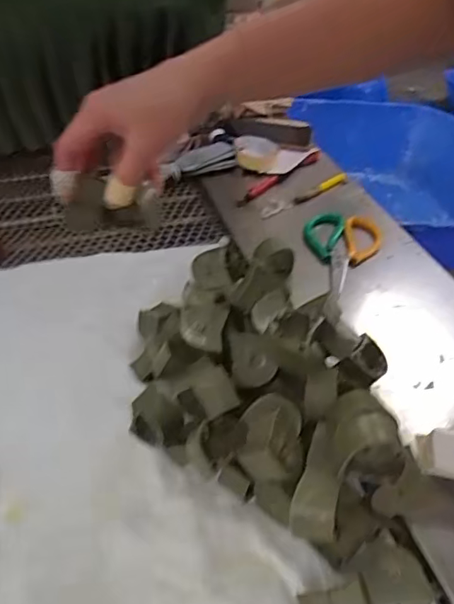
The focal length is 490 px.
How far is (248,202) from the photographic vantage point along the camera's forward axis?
30.04 inches

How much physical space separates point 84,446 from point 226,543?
0.16 metres

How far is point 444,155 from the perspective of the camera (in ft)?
4.39

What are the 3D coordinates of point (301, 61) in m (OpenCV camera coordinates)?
(0.053, -0.172, 0.365)

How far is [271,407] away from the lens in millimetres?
395

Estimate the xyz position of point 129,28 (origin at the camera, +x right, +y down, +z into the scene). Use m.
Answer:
(-0.159, -0.446, 0.827)

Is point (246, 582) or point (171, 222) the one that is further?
point (171, 222)

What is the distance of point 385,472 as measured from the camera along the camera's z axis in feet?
1.12

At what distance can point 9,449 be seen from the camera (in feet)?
1.43

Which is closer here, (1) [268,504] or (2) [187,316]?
(1) [268,504]

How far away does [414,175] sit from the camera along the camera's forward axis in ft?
4.44

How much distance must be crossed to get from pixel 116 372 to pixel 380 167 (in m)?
1.12

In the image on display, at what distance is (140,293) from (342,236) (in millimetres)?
289

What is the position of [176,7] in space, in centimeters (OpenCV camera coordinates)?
(-8.1, -47.0, 81.4)

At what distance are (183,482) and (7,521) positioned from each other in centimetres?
14.9

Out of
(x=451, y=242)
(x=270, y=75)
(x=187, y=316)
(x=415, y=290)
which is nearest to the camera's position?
(x=270, y=75)

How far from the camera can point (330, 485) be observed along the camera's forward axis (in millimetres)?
347

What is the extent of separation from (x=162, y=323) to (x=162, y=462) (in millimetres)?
153

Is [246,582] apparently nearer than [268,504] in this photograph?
Yes

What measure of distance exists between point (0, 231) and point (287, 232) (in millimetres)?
403

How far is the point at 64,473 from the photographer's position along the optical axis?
1.409ft

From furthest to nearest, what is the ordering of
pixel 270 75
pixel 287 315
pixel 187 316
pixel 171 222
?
pixel 171 222
pixel 187 316
pixel 287 315
pixel 270 75

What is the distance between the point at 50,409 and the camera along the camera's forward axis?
47.4 centimetres
